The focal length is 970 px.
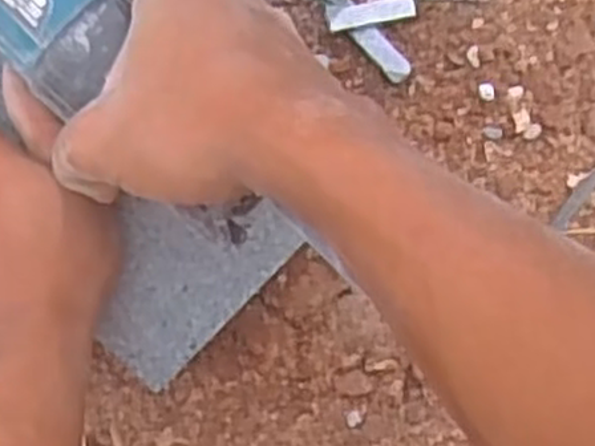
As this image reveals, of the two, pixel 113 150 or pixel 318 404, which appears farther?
pixel 318 404

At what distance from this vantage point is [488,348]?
276 mm

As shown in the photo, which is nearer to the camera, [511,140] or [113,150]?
[113,150]

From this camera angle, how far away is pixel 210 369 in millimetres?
502

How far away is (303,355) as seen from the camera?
0.511 metres

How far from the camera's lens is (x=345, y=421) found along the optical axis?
499 mm

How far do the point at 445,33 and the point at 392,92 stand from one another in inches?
1.63

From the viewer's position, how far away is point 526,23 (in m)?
0.514

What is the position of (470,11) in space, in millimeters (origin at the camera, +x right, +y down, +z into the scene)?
(92, -113, 514)

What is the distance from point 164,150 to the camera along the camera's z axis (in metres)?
0.341

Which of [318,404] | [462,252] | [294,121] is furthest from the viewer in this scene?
[318,404]

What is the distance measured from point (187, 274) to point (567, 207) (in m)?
0.201

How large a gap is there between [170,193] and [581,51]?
267mm

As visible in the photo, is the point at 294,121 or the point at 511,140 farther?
the point at 511,140

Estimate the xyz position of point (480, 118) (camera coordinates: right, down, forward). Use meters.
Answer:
(0.097, -0.055, 0.513)

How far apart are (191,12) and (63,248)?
11.9cm

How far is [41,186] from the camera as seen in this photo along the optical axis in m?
0.409

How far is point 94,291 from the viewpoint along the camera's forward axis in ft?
1.360

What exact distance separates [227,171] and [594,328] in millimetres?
135

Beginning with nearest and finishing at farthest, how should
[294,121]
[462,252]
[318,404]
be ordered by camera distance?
[462,252] < [294,121] < [318,404]

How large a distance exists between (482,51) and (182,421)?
9.79 inches

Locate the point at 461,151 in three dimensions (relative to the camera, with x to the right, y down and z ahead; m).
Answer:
(0.088, -0.038, 0.517)

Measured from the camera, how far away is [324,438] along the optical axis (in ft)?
1.642
